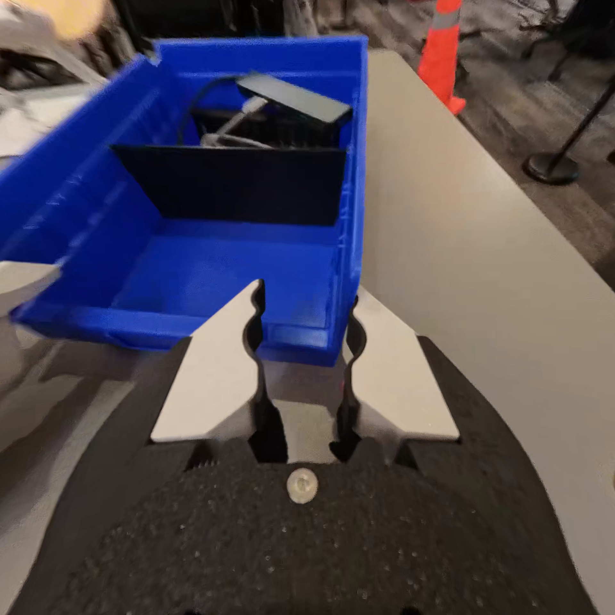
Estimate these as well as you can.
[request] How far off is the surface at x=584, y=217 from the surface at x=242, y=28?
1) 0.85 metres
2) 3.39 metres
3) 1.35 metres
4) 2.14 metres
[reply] 4
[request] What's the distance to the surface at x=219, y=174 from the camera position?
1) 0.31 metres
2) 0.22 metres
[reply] 2
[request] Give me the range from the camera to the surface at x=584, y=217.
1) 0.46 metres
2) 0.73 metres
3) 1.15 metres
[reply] 3
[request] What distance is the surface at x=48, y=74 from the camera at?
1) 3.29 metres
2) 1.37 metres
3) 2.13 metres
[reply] 3
